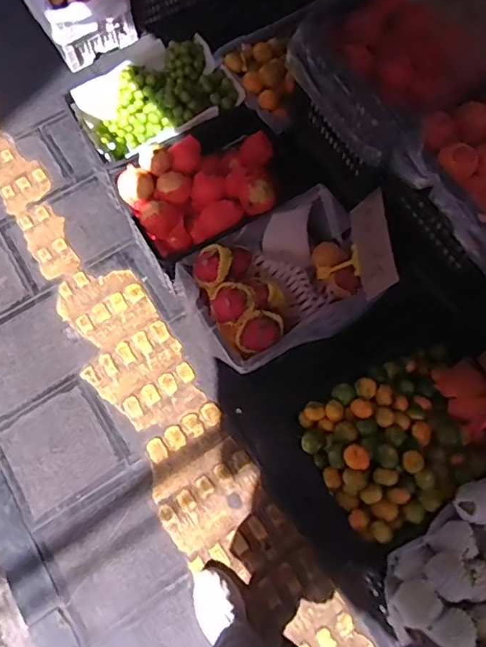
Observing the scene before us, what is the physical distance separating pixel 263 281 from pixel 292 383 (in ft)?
0.982

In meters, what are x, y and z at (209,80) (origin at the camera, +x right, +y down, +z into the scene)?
(-0.101, -0.738, 1.588)

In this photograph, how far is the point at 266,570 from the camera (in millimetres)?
1424

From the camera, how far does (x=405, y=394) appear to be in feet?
4.375

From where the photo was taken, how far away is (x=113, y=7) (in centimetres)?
187.8

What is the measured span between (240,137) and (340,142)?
0.345 metres

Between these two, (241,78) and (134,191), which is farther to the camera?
(241,78)

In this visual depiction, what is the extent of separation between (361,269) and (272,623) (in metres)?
0.895

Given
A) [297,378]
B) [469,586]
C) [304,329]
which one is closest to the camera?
[469,586]

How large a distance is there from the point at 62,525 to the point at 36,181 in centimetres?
110.4

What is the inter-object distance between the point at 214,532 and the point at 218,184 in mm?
927

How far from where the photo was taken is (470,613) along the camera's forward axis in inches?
44.30

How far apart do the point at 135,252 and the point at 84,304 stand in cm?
23.3

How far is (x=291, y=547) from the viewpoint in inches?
56.53

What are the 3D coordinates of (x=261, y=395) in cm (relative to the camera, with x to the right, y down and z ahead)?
(5.0, 19.8, 154.6)

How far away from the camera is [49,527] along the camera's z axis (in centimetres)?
146.1

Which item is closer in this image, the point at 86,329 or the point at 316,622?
the point at 316,622

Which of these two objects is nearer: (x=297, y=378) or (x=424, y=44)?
(x=424, y=44)

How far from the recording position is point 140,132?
65.47 inches

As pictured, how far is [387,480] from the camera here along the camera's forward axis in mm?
1201

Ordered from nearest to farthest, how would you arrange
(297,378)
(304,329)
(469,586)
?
(469,586) < (304,329) < (297,378)

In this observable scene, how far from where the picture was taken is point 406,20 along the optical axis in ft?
4.028

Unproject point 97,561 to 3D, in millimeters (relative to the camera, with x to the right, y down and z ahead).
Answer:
(-381, 616, 1447)
